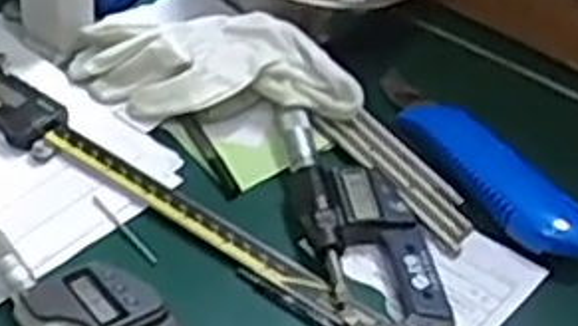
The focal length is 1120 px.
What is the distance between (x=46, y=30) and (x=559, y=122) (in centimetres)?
29.6

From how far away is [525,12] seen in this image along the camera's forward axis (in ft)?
2.136

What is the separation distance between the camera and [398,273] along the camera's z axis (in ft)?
1.740

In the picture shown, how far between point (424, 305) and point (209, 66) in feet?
0.566

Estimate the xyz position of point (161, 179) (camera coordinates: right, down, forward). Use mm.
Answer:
(-65, 9, 572)

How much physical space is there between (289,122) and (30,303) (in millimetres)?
175

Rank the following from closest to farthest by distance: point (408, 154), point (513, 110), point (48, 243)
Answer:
point (48, 243)
point (408, 154)
point (513, 110)

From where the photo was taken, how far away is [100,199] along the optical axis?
55.4 cm

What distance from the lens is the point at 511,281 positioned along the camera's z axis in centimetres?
53.9

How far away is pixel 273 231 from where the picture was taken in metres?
0.553

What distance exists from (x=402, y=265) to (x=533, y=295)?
63mm

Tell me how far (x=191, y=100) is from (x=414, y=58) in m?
0.175

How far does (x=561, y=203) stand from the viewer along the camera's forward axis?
552 mm

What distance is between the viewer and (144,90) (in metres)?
0.598

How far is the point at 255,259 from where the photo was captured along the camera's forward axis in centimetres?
53.5

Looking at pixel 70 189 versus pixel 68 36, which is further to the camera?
pixel 68 36

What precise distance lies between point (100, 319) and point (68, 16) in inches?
7.82

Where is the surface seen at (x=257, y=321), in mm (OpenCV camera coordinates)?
(-15, 72, 513)

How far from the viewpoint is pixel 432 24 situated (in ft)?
2.230

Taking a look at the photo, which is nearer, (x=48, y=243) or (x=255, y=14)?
(x=48, y=243)

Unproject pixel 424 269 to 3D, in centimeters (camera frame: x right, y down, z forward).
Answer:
(6.2, 4.9, 52.6)

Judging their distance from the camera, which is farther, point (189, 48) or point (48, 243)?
point (189, 48)

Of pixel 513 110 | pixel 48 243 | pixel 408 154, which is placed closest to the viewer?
pixel 48 243
